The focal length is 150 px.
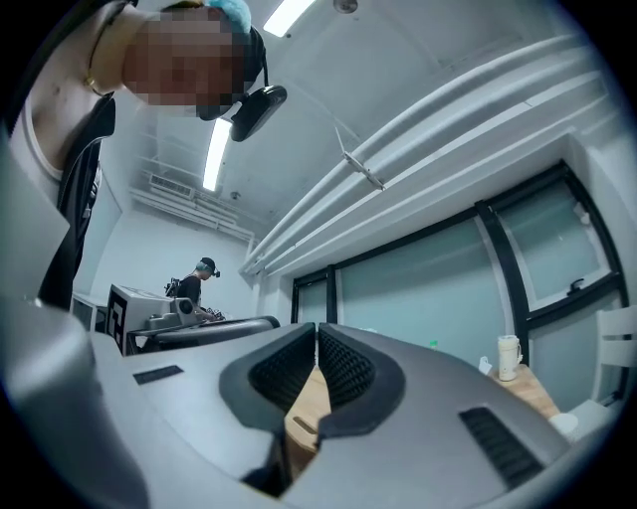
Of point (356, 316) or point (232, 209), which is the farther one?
point (232, 209)

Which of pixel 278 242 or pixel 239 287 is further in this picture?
pixel 239 287

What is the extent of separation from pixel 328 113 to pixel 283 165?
1024 mm

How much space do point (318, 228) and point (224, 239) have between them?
2169mm

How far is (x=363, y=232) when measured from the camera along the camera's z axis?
1.322 metres

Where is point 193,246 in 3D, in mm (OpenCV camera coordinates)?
(-2303, -83, 2235)

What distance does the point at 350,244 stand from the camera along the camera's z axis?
142.2cm

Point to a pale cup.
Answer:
(508, 359)

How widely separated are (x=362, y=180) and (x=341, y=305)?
1.303 metres

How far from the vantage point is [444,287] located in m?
0.929

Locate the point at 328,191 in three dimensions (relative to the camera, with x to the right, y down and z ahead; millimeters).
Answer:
(65, -450, 1087)

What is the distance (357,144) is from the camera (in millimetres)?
1692

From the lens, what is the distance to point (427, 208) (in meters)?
0.931

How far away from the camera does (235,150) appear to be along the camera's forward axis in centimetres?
184.9

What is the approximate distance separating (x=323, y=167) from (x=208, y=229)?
243.8 cm

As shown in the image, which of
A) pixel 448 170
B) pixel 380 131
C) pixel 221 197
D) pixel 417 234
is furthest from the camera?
pixel 221 197

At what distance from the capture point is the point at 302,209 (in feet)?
4.160

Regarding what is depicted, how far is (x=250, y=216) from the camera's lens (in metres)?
2.978
